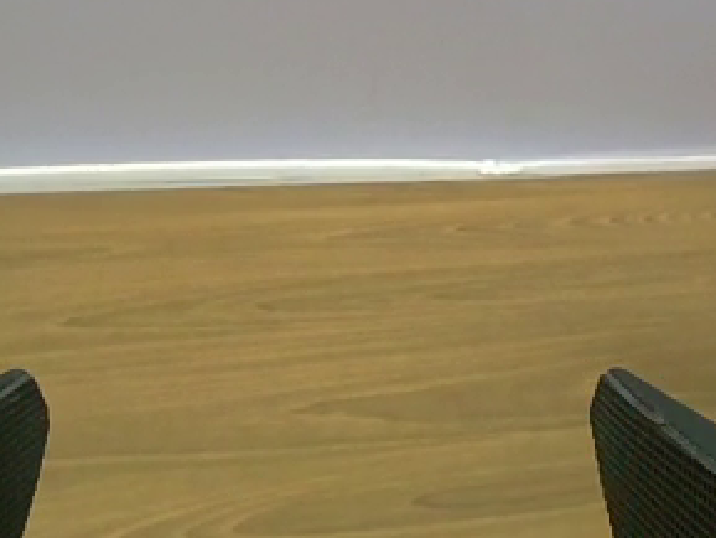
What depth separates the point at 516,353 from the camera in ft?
2.011

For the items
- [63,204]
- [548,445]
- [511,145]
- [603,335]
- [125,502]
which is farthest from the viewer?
[511,145]

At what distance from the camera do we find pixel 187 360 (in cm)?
57.3

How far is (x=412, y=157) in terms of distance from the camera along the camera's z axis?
0.790 metres

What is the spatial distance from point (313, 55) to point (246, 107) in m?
0.064

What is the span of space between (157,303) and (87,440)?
0.119 m

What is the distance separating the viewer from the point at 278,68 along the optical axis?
0.718m

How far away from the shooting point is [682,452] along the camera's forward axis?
0.111 m

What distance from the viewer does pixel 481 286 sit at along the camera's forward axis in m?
0.664

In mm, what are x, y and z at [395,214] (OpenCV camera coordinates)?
(28, -40, 722)

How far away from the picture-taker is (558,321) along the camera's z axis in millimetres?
644

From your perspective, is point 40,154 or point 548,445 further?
point 40,154

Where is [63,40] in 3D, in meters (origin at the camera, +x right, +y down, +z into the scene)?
(-0.204, -0.158, 0.669)

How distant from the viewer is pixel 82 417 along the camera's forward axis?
1.731 feet

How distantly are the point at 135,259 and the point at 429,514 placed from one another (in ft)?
0.878

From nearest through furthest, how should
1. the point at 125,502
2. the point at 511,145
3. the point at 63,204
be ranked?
1. the point at 125,502
2. the point at 63,204
3. the point at 511,145

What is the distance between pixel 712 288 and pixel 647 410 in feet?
1.992

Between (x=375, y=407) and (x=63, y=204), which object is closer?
(x=375, y=407)

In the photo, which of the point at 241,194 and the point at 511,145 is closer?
the point at 241,194

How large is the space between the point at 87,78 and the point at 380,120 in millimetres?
224

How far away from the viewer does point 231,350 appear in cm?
58.3

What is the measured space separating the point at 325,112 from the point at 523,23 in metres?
0.166

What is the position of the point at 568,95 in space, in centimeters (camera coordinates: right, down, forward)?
(17.1, -14.1, 78.9)
